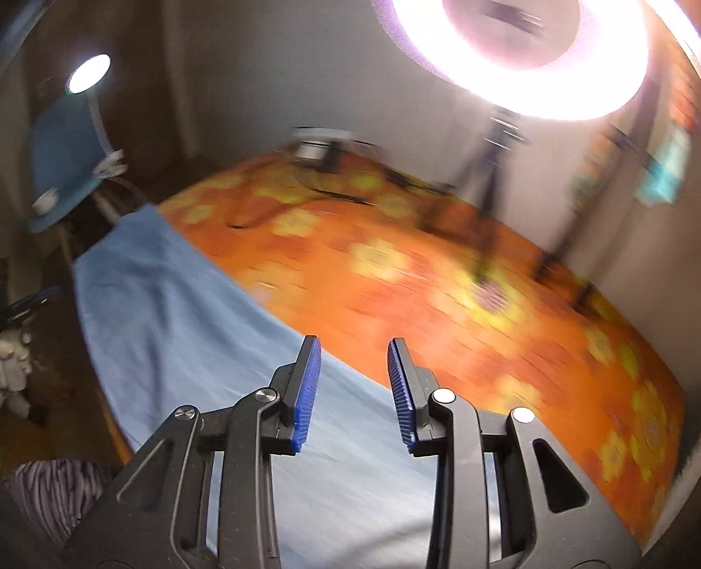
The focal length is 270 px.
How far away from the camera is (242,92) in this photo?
0.705 metres

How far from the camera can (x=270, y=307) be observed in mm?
307

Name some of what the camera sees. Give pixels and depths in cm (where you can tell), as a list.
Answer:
- glaring ring light [517, 48]
- orange flowered cloth [438, 280]: 33.7 cm
- person [48, 490]

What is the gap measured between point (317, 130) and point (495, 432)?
23.55 inches

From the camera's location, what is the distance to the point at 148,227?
39.5cm

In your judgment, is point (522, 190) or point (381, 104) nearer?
point (522, 190)

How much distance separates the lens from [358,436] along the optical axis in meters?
0.190

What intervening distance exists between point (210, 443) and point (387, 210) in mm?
415

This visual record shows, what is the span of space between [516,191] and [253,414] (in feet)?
1.513

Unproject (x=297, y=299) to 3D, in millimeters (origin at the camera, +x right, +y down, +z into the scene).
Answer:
(-66, 23, 316)

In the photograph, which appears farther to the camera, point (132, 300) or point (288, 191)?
point (288, 191)

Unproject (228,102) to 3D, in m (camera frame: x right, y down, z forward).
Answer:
(-0.479, -0.678, 0.795)

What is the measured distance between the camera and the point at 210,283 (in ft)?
0.975

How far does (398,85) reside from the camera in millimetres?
390

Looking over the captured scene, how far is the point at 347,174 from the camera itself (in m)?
0.509

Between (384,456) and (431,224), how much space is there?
0.337 m

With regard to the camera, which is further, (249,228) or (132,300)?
(249,228)

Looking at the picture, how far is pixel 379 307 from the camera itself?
0.310 metres
